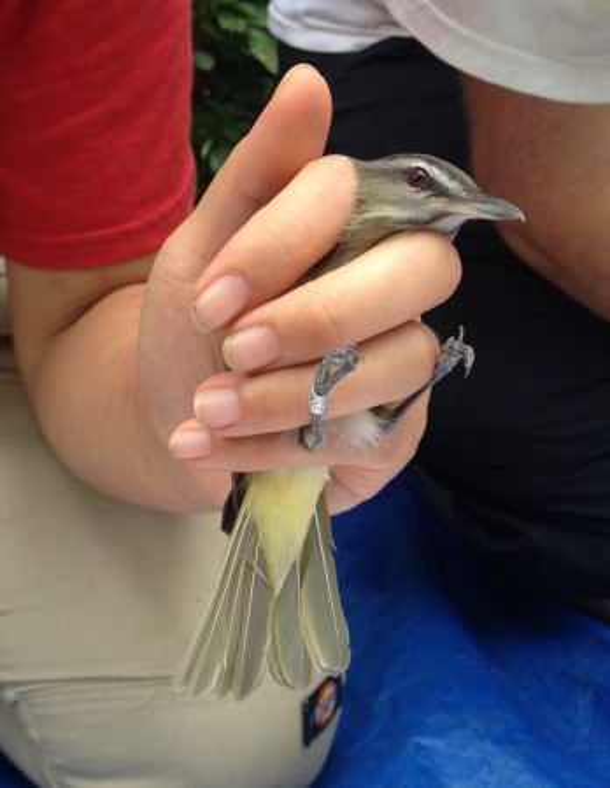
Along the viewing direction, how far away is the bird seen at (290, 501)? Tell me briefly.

The bird seen at (290, 501) lies at roughly 36.9 centimeters from the camera.

